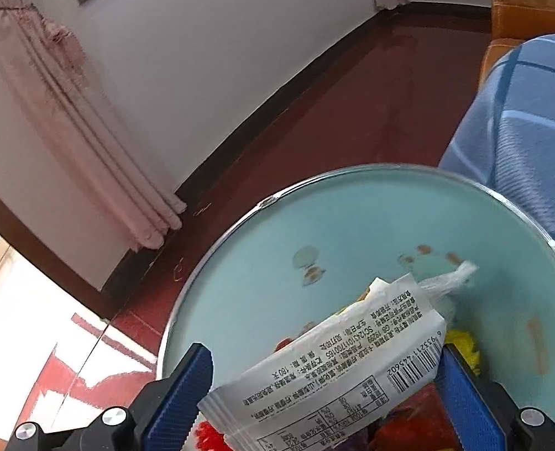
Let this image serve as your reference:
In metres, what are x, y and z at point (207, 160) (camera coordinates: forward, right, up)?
(1.278, -0.271, 0.251)

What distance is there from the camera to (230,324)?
0.215 m

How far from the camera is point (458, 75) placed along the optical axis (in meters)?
1.402

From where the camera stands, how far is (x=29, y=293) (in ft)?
4.462

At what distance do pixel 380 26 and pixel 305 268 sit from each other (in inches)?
94.19

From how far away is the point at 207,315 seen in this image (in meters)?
0.200

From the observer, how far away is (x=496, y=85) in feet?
0.735

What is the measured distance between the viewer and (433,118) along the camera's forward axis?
1234mm

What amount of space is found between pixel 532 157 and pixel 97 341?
1.273 m

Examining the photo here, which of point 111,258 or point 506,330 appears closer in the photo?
point 506,330

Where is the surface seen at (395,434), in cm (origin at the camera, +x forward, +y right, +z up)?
(23.7, 9.7, -17.7)

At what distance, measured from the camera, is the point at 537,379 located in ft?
0.437

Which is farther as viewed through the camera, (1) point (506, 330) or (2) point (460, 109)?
(2) point (460, 109)

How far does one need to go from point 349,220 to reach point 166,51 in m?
1.065

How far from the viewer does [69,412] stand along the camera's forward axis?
0.898 m

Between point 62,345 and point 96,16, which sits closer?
point 96,16

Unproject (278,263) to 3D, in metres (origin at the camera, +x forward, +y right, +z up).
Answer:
(0.240, 0.000, -0.027)

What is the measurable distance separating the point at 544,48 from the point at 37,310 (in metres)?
1.888

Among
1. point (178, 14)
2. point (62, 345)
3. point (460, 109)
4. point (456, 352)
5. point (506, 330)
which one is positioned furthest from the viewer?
point (460, 109)

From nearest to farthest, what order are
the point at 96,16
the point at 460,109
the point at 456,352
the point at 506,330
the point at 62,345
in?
the point at 456,352, the point at 506,330, the point at 96,16, the point at 62,345, the point at 460,109

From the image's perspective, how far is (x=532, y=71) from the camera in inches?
8.64

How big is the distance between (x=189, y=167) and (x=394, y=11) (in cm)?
201.1

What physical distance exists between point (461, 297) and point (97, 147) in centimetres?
87.0
